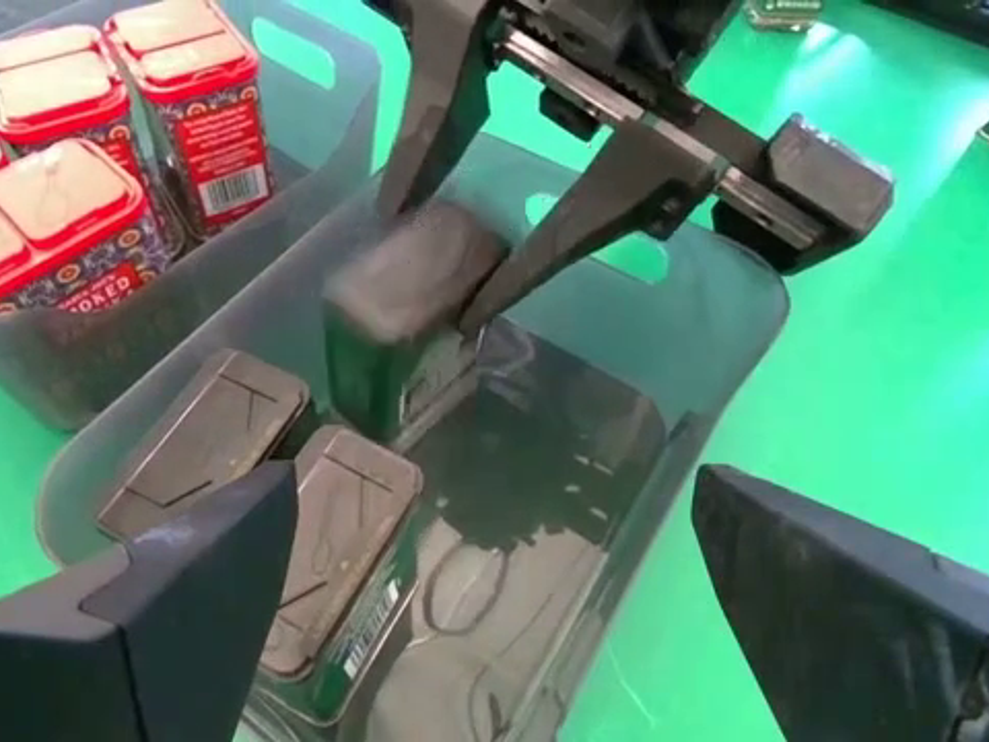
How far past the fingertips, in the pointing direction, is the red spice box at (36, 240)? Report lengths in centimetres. 10.9 cm
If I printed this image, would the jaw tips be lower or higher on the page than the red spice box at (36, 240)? lower
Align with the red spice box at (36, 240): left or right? left
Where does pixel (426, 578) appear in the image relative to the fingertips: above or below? below
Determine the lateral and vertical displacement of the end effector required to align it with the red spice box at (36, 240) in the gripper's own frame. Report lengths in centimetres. left 12.7 cm and up 2.6 cm
